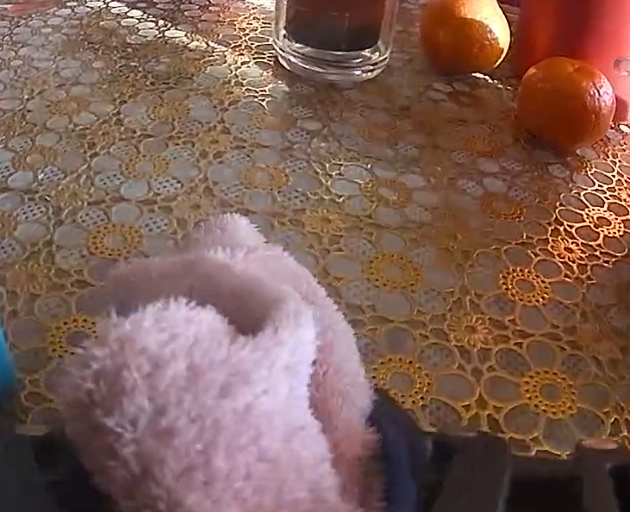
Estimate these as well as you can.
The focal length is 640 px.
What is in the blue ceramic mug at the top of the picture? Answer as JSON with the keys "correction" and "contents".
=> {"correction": "It is a clear glass, not a blue ceramic mug", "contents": "a dark liquid"}
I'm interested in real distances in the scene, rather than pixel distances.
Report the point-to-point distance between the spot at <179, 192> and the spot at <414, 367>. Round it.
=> 11 cm
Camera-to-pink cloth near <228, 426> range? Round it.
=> 8 cm
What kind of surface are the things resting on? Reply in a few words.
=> A table with a floral lace-patterned cover
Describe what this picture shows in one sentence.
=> A fluffy pale pink cloth is in the foreground over a table with a gold and white floral cover, with a glass of dark drink, two orange citrus fruits and part of a red object towards the back.
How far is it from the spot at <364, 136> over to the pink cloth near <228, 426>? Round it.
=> 22 cm
